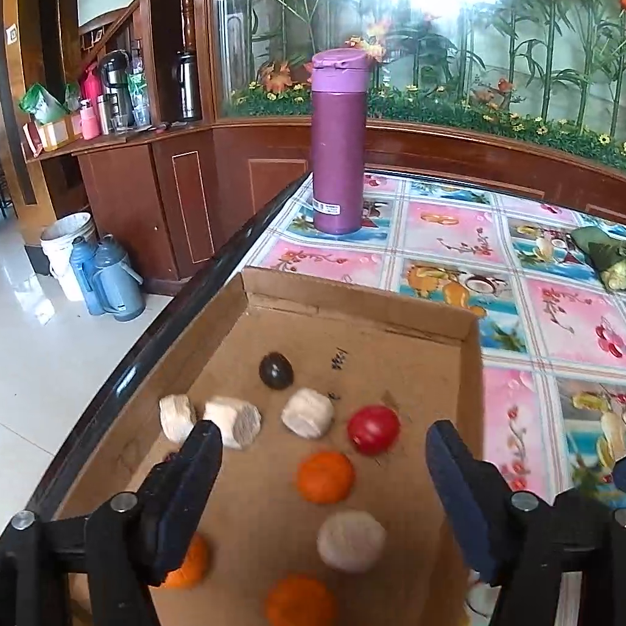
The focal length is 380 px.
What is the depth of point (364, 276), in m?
0.380
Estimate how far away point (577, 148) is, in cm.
100.5
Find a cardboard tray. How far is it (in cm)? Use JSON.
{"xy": [365, 346], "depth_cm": 29.6}
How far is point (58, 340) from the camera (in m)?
1.396
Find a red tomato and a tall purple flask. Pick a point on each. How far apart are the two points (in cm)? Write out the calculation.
Red tomato: pixel (372, 429), depth ≈ 21.2 cm
Tall purple flask: pixel (341, 72), depth ≈ 32.3 cm
Gap across the image ≈ 32.3 cm
Depth gap = 32.3 - 21.2 = 11.1 cm
Straight-line distance = √(gap across the image² + depth gap²) = √(32.3² + 11.1²) = 34.2 cm
